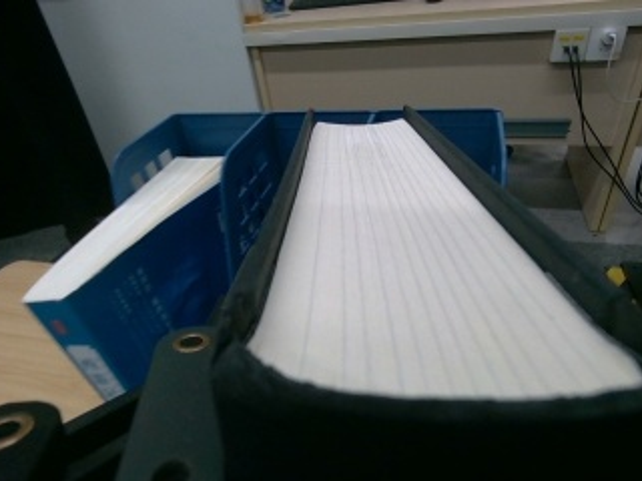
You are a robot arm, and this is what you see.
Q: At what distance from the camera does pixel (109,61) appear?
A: 5.1 feet
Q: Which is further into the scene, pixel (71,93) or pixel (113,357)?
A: pixel (71,93)
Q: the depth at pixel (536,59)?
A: 4.0 feet
